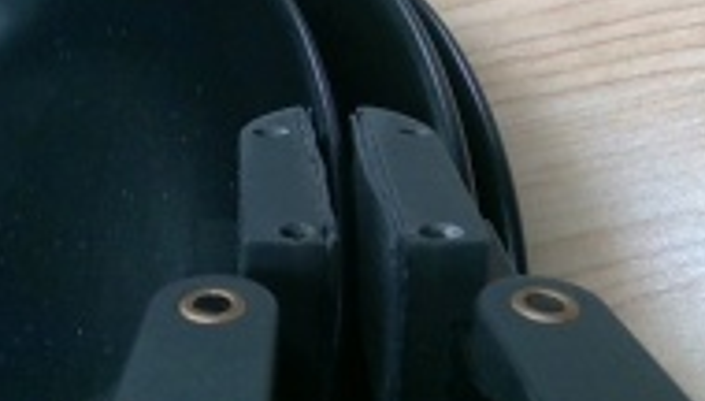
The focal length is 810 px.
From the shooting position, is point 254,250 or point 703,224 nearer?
point 254,250

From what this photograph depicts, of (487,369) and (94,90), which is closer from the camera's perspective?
(487,369)

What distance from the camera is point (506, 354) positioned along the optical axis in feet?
0.224

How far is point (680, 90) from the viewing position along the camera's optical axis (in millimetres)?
132

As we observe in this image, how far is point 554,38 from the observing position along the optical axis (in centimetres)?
15.0

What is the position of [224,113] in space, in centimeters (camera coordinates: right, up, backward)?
(-2.6, 1.8, -15.9)

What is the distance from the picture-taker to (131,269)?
16.7cm

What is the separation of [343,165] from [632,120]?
5.8cm

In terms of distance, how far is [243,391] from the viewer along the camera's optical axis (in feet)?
0.205

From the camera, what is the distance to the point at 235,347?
0.067m

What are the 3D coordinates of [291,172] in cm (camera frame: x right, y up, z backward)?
(-0.7, 0.3, -9.0)

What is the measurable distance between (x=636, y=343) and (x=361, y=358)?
31 millimetres

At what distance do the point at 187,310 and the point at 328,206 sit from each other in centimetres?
2.0

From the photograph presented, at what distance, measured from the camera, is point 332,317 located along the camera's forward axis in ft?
0.269

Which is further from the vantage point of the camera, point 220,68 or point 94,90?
point 94,90

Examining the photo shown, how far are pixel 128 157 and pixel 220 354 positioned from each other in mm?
120

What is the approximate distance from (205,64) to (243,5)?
19mm

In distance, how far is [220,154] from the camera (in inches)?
6.23

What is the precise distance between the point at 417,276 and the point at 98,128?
130 millimetres

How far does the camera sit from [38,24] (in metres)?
0.203

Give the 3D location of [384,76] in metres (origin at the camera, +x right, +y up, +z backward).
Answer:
(0.004, 0.018, -0.117)

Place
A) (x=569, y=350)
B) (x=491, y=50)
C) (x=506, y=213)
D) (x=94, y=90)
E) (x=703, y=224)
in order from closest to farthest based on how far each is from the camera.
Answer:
1. (x=569, y=350)
2. (x=506, y=213)
3. (x=703, y=224)
4. (x=491, y=50)
5. (x=94, y=90)

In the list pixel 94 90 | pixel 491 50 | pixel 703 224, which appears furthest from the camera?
pixel 94 90
